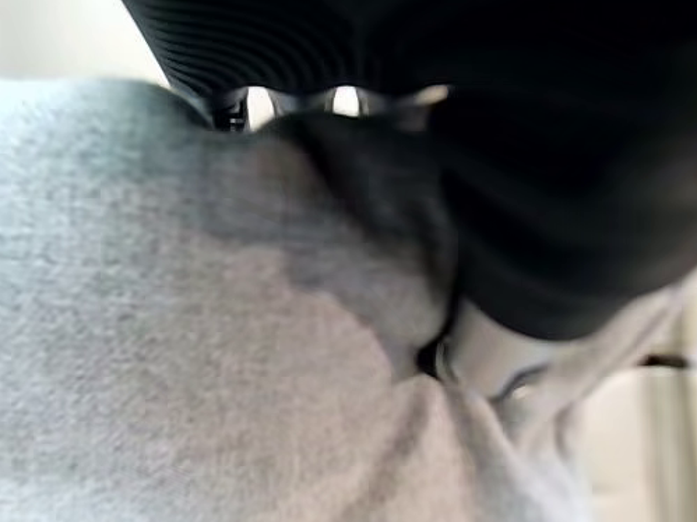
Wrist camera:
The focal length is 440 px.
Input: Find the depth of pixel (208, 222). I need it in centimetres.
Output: approximately 9.9 centimeters
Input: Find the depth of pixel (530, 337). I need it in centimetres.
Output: approximately 8.0 centimeters
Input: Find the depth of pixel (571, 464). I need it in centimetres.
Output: approximately 10.5 centimeters
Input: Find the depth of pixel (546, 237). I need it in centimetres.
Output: approximately 5.9 centimeters
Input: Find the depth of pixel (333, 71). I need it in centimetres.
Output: approximately 8.4 centimeters
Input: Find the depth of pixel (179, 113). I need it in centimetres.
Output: approximately 10.1 centimeters
